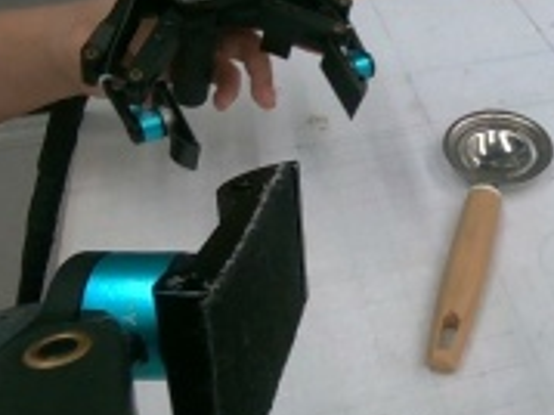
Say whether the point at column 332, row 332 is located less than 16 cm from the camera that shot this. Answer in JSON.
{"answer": false}
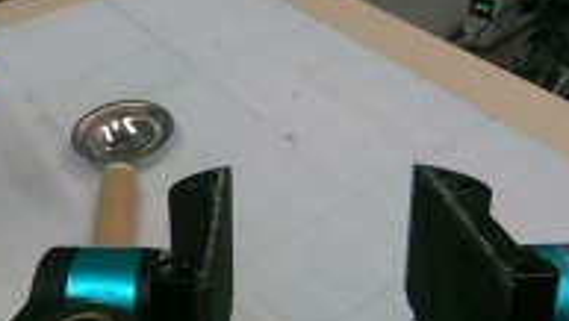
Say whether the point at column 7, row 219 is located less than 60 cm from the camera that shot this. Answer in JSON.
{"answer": true}
